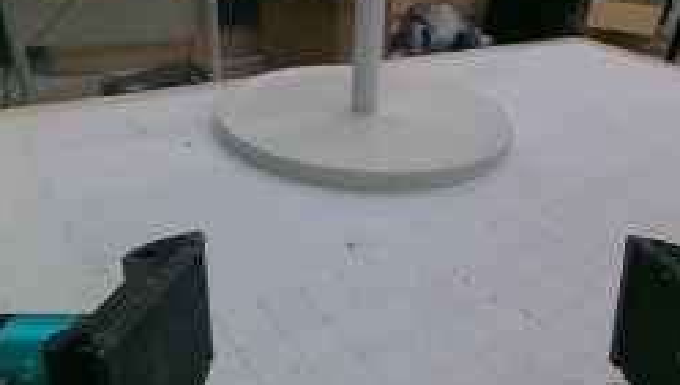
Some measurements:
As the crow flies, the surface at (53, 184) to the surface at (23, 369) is 291 mm.
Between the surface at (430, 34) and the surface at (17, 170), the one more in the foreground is the surface at (17, 170).
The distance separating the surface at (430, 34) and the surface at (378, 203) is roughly 2396 mm.
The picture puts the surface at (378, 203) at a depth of 333 mm.
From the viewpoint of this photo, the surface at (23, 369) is 74 mm away.
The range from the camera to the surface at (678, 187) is 375 mm.
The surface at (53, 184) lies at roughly 337 mm from the camera.
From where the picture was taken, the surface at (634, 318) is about 95 mm away.
